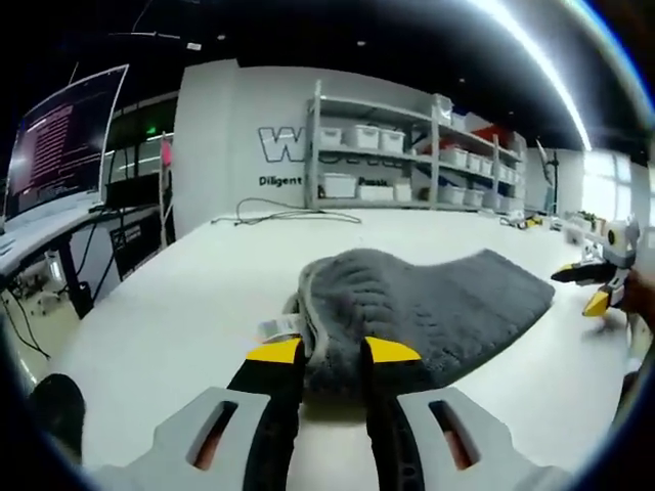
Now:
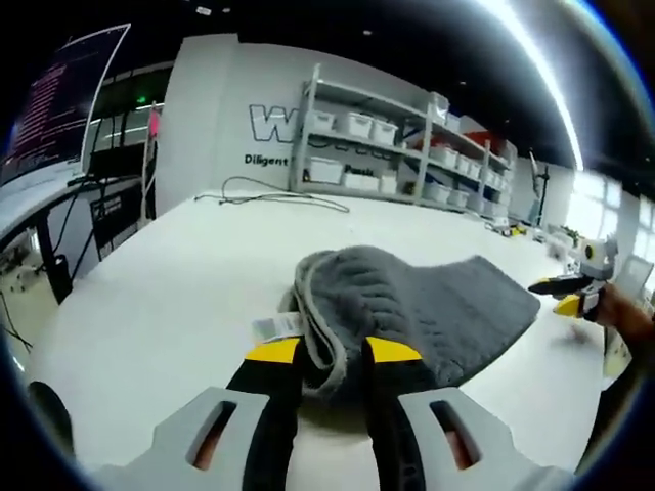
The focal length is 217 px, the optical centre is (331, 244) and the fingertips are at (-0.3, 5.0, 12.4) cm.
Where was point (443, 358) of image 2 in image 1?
[436, 348]
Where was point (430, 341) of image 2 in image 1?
[424, 332]
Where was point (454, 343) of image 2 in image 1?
[451, 333]
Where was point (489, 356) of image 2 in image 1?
[492, 345]
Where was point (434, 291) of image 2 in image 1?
[437, 286]
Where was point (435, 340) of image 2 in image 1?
[429, 331]
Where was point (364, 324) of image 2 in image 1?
[355, 318]
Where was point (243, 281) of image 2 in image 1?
[252, 291]
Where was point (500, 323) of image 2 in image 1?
[507, 312]
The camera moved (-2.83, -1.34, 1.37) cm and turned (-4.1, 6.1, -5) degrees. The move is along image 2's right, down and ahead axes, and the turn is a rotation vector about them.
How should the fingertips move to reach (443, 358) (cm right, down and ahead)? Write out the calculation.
Same point in image 1: (436, 348)
Lens distortion: too large to triangulate
Depth ≈ 13.1 cm
Right of the camera ≈ 8.4 cm
Down from the camera ≈ 8.6 cm
From the fingertips = (right, down, depth) − fingertips = (8.4, 8.6, 13.1) − (-0.3, 5.0, 12.4) = (8.7, 3.6, 0.7) cm
Would the fingertips close on that exact spot? no
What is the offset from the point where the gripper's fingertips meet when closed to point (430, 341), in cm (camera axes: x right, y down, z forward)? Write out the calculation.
Same point in image 1: (424, 332)
Lens distortion: too large to triangulate
Depth ≈ 14.8 cm
Right of the camera ≈ 7.9 cm
Down from the camera ≈ 7.7 cm
From the fingertips = (right, down, depth) − fingertips = (7.9, 7.7, 14.8) − (-0.3, 5.0, 12.4) = (8.2, 2.7, 2.4) cm
Would the fingertips close on that exact spot? no
